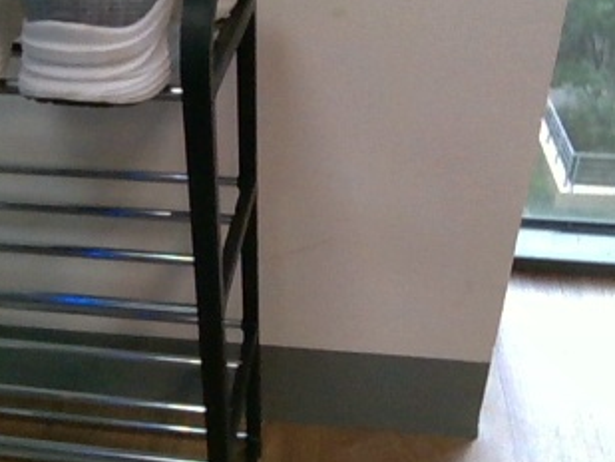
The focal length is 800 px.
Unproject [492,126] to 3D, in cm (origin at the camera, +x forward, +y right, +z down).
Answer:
(63.8, 14.4, -8.2)

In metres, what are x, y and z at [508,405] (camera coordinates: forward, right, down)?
(0.934, 0.229, 0.201)

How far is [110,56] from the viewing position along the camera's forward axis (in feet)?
1.400

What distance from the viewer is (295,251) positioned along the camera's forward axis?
2.341 ft

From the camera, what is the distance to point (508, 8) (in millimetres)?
584

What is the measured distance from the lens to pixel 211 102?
1.329 ft

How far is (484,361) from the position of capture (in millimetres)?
793

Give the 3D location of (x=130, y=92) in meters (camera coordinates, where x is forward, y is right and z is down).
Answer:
(0.439, -0.100, -0.078)

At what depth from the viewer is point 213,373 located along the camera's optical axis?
514mm

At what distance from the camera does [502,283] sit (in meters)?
0.731

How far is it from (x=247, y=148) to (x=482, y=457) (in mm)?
473

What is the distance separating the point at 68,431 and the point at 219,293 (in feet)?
1.447

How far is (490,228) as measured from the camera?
696mm

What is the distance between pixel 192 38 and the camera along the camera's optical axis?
1.277 ft
